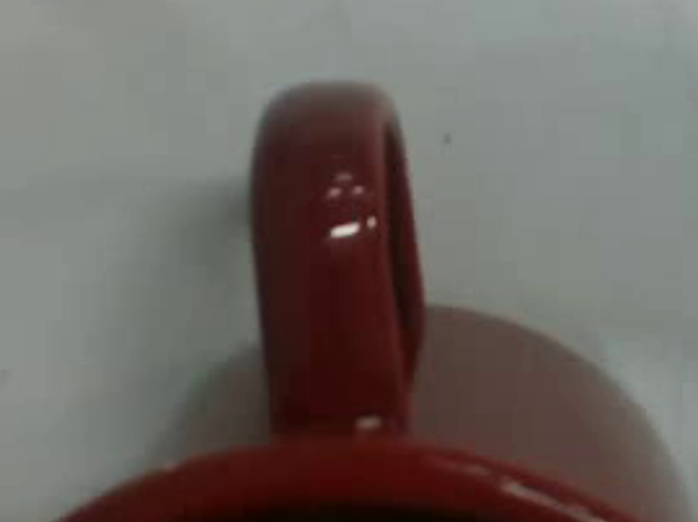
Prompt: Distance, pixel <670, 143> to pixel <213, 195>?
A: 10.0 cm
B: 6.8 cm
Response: B

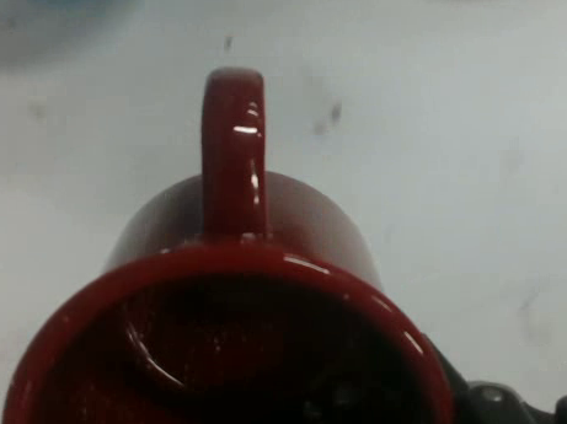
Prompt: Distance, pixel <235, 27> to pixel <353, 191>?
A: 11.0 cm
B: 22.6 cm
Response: A

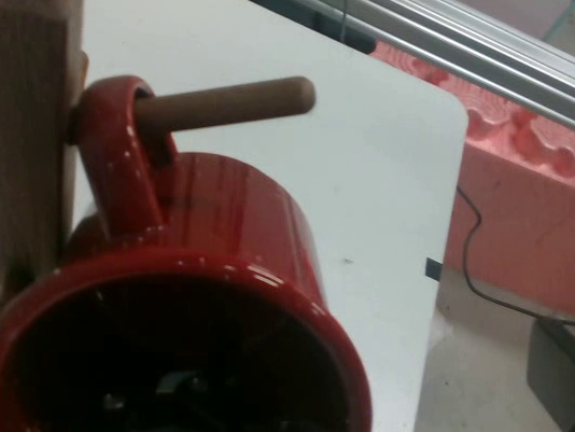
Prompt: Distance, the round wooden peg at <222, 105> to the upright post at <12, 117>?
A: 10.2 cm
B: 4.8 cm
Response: B

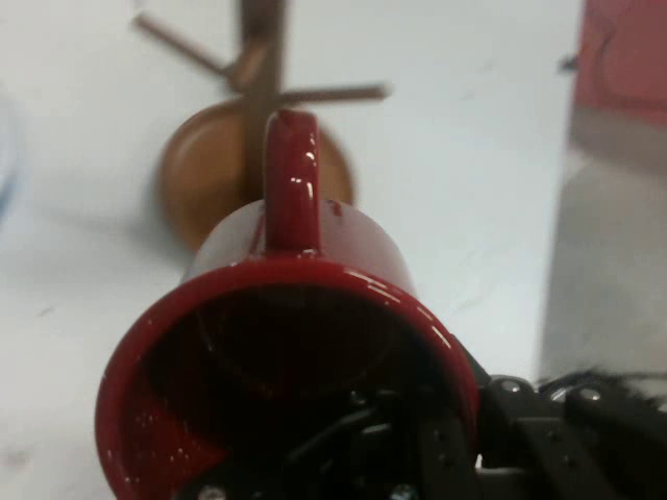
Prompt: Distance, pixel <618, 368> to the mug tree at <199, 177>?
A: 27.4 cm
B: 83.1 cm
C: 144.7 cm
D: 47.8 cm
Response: B

